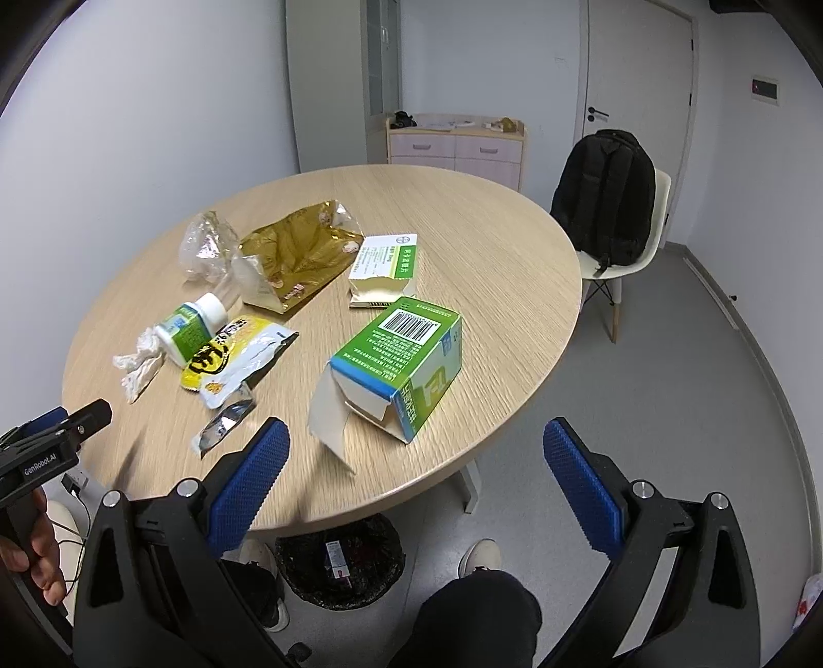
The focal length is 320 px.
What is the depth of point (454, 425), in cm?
19.4
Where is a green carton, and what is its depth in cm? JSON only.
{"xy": [407, 370], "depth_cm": 16.6}
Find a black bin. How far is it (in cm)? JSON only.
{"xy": [340, 560], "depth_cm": 63.7}
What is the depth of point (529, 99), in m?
1.61
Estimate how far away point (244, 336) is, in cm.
23.7
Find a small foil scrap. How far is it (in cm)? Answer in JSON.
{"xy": [224, 424], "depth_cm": 18.4}
